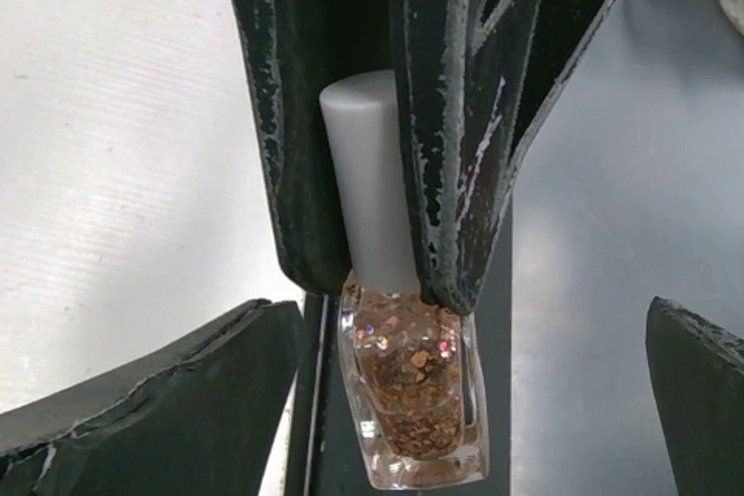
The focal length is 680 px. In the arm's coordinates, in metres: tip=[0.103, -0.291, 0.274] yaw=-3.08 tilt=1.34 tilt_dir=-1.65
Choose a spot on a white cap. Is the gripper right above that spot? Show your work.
White cap: pixel (358, 101)
Going straight down, the gripper lands at: (210, 441)
Offset right in the image ~ -0.048 m, after correcting for the viewing angle (in raw pixels, the point is right of the landing spot)
Offset up in the image ~ 0.008 m
Image right, in the arm's axes = (cos(yaw), sin(yaw)) = (cos(-3.08), sin(-3.08)) = (-0.998, -0.062)
Image up, in the arm's axes = (-sin(yaw), cos(yaw)) = (0.062, -0.998)
Move = offset right * image right + offset up * image up = -0.048 * (-0.998, -0.062) + 0.008 * (0.062, -0.998) = (0.048, -0.005) m
Target = tip + move = (0.103, -0.291) + (0.048, -0.005) = (0.151, -0.296) m
Length of the move = sqrt(0.048**2 + (-0.005)**2) = 0.048 m
Lined up (within 0.02 m)? 0.048 >= 0.02, so no
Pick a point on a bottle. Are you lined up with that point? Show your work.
Bottle: pixel (409, 361)
Going straight down, the gripper lands at: (210, 441)
Offset right in the image ~ -0.027 m, after correcting for the viewing angle (in raw pixels, the point is right of the landing spot)
Offset up in the image ~ -0.019 m, after correcting for the viewing angle (in raw pixels, the point is above the landing spot)
Image right, in the arm's axes = (cos(yaw), sin(yaw)) = (cos(-3.08), sin(-3.08)) = (-0.998, -0.062)
Image up, in the arm's axes = (-sin(yaw), cos(yaw)) = (0.062, -0.998)
Move = offset right * image right + offset up * image up = -0.027 * (-0.998, -0.062) + (-0.019) * (0.062, -0.998) = (0.026, 0.021) m
Target = tip + move = (0.103, -0.291) + (0.026, 0.021) = (0.129, -0.270) m
Length of the move = sqrt(0.026**2 + 0.021**2) = 0.033 m
Lined up (within 0.02 m)? 0.033 >= 0.02, so no
